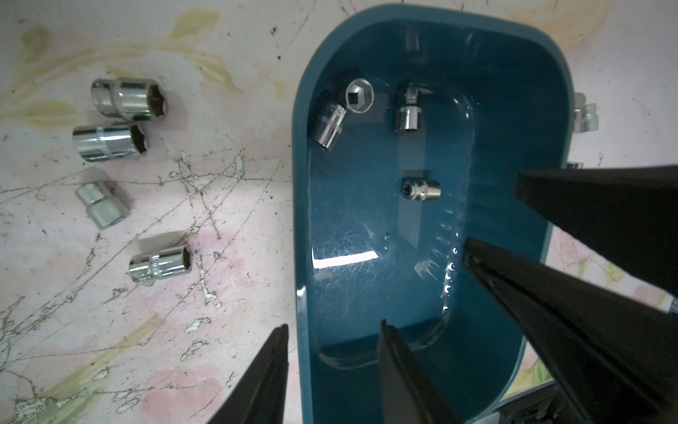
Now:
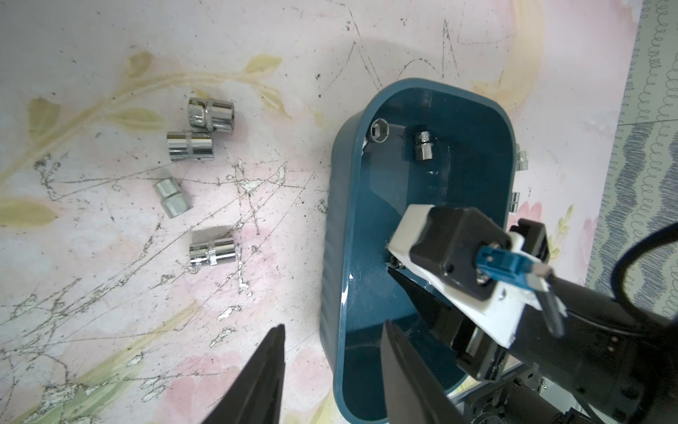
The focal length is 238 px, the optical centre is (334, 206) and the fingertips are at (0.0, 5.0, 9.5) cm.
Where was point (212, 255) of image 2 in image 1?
[156, 269]
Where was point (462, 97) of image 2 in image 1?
[477, 27]
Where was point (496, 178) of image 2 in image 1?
[543, 145]
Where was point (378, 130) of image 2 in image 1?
[361, 96]
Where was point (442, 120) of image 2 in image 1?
[457, 69]
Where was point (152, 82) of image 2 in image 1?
[56, 66]
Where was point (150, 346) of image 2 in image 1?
[115, 361]
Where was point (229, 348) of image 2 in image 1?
[203, 361]
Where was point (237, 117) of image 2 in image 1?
[171, 98]
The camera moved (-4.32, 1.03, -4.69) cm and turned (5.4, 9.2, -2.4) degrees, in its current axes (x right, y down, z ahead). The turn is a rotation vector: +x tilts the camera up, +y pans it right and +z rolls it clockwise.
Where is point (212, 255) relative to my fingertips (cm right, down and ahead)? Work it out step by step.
Same point in image 1: (156, 269)
Lens distortion: small
Without the rotation = (156, 269) rotated by (-5.4, -9.2, 2.4) degrees = (76, 296)
Shift in x = 76 − 212 = -136 px
Pixels from centre = 76 − 334 = -258 px
Depth = (focal length × move right − pixels from centre × move ahead) / shift = (238 × (-4.32) − (-258) × (-4.69)) / (-136) = (-1028.16 − 1210.02) / (-136) = -2238.18 / (-136) = 16.5 cm
Right of the camera ≈ -8.4 cm
Down from the camera ≈ 3.2 cm
From the fingertips = (right, down, depth) − fingertips = (-8.4, 3.2, 16.5) − (0.0, 5.0, 9.5) = (-8.4, -1.8, 7.0) cm
Between the fingers? no
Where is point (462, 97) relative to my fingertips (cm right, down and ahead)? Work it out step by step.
Same point in image 1: (477, 27)
Lens distortion: small
Without the rotation = (477, 27) rotated by (-5.4, -9.2, 2.4) degrees = (428, 76)
Shift in x = 428 − 462 = -34 px
Pixels from centre = 428 − 334 = 94 px
Depth = (focal length × move right − pixels from centre × move ahead) / shift = (238 × (-4.32) − 94 × (-4.69)) / (-34) = (-1028.16 − (-440.86)) / (-34) = -587.3 / (-34) = 17.3 cm
Right of the camera ≈ 9.4 cm
Down from the camera ≈ -7.4 cm
From the fingertips = (right, down, depth) − fingertips = (9.4, -7.4, 17.3) − (0.0, 5.0, 9.5) = (9.4, -12.4, 7.8) cm
Between the fingers? no
